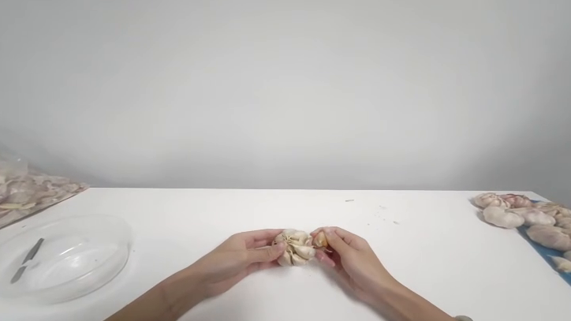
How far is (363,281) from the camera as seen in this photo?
0.272 m

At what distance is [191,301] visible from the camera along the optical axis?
248mm

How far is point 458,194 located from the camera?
1.890ft

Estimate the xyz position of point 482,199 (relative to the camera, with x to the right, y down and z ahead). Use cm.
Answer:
(41.5, 10.9, 51.8)

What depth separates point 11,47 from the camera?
58.3 cm

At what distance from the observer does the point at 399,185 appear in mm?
817

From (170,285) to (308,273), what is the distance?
18.1cm

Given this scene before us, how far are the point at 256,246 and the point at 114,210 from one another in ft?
0.982

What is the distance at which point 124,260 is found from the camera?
1.096ft

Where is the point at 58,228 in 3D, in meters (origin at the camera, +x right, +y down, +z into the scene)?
(-0.367, 0.147, 0.396)

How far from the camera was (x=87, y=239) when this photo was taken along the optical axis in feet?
1.237

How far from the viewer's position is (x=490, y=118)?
3.167 ft

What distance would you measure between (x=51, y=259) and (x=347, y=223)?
1.485ft

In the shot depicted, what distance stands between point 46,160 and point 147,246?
42.5 cm

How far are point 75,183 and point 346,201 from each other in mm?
548

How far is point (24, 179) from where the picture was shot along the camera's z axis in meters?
0.416

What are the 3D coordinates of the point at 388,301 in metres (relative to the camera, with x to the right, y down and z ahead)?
(0.110, 0.199, 0.256)
